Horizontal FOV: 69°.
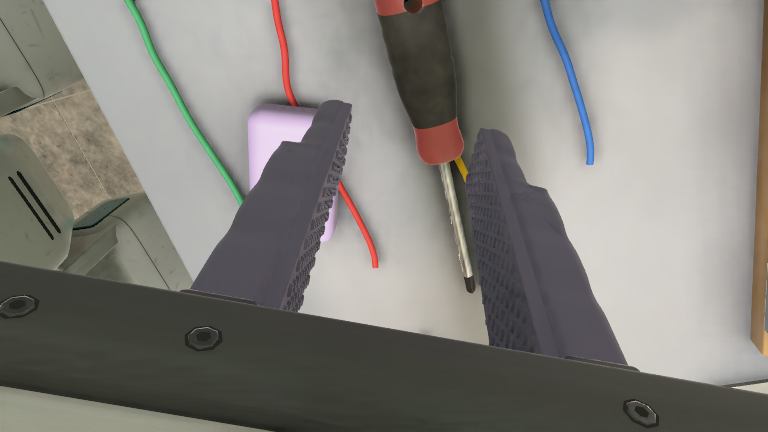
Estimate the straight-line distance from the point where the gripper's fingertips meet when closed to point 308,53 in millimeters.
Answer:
128

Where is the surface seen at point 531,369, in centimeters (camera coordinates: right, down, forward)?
(2.1, 2.1, 7.8)

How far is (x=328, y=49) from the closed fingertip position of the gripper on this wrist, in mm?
123

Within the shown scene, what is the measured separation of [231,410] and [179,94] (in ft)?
0.945

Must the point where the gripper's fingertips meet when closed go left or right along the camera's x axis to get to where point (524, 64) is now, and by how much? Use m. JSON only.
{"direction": "right", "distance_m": 0.066}

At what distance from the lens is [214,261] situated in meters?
0.104

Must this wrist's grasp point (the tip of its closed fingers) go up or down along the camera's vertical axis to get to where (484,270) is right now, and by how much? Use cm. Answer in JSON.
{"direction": "down", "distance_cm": 4.1}

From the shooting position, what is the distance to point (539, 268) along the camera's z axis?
122mm

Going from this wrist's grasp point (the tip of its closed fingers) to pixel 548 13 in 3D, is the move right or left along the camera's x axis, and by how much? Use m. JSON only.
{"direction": "right", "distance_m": 0.074}

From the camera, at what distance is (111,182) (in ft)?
4.355

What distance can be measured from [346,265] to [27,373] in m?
0.310

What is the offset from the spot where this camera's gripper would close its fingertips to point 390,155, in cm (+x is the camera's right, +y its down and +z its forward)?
(-0.6, -1.0, 12.5)

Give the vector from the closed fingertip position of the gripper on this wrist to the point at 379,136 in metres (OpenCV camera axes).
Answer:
(-0.012, -0.020, 0.120)

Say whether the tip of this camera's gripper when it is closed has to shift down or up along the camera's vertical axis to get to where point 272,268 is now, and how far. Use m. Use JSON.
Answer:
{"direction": "down", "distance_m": 0.036}

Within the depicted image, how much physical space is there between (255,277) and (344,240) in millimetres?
261

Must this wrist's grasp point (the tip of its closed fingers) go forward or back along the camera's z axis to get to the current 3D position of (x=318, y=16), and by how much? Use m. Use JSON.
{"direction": "forward", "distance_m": 0.089}

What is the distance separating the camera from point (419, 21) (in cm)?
26.4

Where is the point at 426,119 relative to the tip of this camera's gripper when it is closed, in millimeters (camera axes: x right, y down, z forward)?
(13, -25, 86)

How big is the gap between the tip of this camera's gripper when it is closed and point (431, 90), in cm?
8.6

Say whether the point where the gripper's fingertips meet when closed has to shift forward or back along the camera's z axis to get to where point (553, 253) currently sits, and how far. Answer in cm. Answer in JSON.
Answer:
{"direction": "back", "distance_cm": 7.8}
